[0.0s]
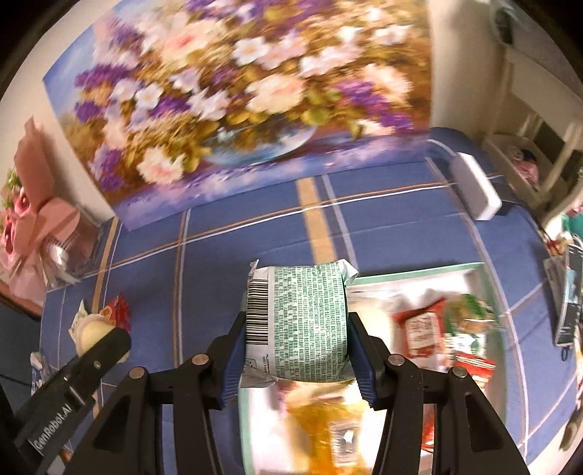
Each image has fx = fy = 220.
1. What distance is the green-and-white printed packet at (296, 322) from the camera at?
Roughly 0.102 meters
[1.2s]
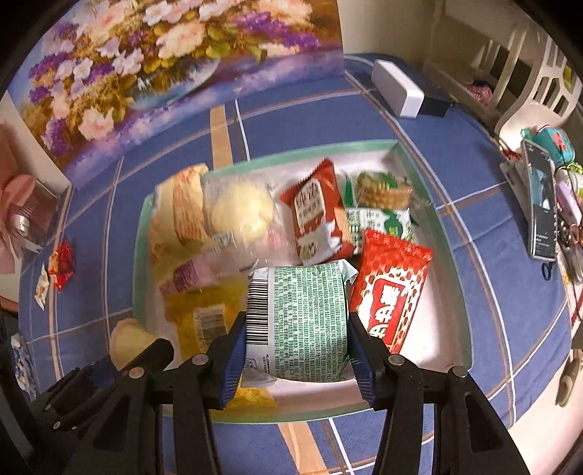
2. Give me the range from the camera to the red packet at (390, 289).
Roughly 0.158 meters
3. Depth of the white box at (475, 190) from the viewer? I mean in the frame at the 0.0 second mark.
Roughly 0.247 meters
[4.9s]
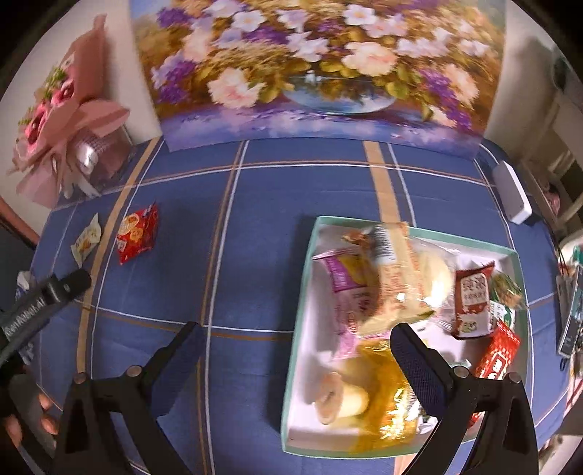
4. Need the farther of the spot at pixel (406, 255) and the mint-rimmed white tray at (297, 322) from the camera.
The mint-rimmed white tray at (297, 322)
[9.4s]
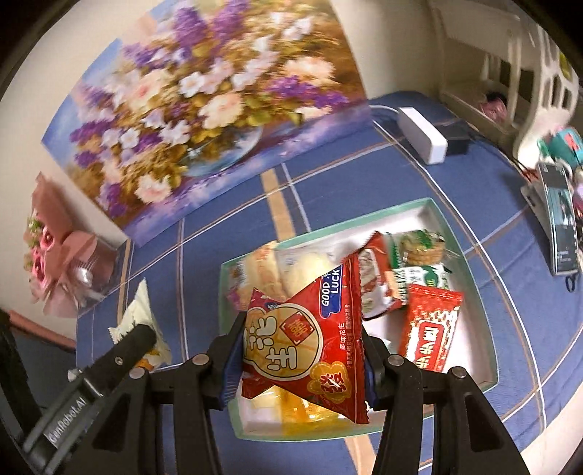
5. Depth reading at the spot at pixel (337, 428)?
Roughly 0.179 meters
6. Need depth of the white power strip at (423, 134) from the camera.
Roughly 0.263 meters
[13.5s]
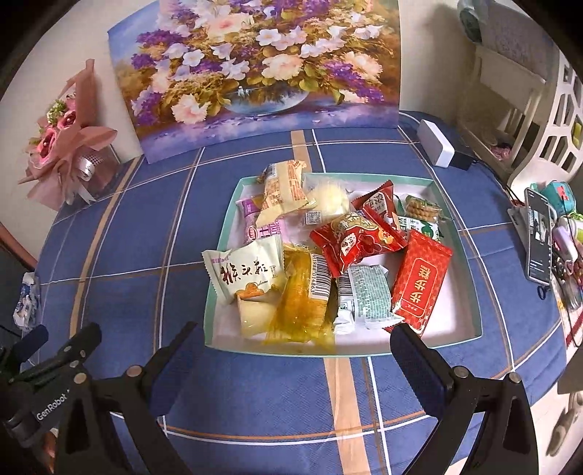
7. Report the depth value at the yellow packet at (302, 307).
Roughly 0.193 meters
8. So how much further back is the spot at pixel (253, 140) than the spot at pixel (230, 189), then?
Roughly 0.072 meters
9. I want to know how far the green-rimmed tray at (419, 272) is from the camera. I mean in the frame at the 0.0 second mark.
Roughly 0.217 meters
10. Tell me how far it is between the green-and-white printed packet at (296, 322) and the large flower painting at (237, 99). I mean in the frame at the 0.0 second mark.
Roughly 0.279 meters
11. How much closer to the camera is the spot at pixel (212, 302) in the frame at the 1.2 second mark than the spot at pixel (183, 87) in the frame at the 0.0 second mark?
0.041 meters
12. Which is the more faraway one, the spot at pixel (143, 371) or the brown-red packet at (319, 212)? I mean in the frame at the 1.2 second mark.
The brown-red packet at (319, 212)
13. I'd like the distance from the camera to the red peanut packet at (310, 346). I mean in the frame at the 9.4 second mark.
Roughly 0.088 meters
